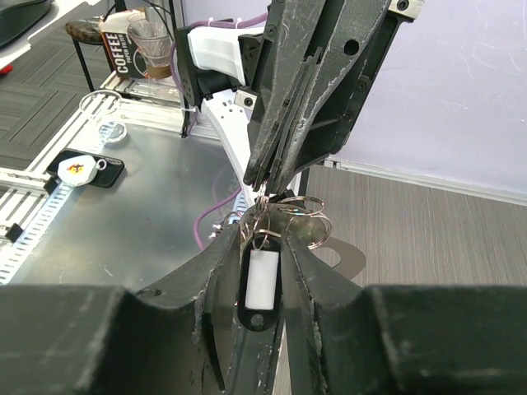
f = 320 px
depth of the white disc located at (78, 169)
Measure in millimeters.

I'd say 649 millimeters.

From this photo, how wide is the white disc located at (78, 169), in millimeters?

My estimate is 76 millimeters.

